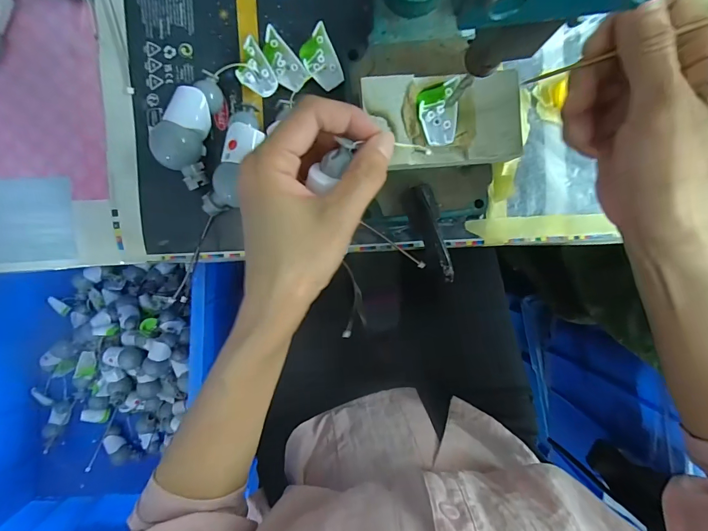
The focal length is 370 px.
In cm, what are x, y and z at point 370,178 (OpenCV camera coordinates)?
(0.9, -4.9, 20.4)

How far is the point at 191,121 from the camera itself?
28.1cm

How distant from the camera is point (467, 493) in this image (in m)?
0.26

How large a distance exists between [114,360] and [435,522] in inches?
22.86

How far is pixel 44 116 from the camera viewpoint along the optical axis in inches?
12.19

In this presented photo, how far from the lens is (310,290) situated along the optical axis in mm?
203

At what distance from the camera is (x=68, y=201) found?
306 millimetres

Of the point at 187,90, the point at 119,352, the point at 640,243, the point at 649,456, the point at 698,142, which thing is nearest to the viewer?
the point at 698,142

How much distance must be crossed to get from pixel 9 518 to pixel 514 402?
0.89 metres

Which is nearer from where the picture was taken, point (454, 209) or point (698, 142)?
point (698, 142)

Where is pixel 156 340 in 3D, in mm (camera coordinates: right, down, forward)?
(-320, 121, 592)

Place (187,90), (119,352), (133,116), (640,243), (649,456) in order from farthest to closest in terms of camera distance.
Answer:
1. (119,352)
2. (649,456)
3. (133,116)
4. (187,90)
5. (640,243)

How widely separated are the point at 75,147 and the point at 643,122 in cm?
40.0

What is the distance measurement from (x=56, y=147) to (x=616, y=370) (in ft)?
2.45

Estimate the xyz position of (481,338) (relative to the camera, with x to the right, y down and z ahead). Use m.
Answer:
(0.174, 0.099, 0.497)

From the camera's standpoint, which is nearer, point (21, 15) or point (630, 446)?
point (21, 15)

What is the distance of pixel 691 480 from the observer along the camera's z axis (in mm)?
275

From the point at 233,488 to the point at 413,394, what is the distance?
214 millimetres

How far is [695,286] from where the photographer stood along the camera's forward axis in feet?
0.70

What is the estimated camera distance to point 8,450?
2.145 feet

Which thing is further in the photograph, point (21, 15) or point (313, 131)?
point (21, 15)

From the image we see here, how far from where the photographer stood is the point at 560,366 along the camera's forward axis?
0.72 metres
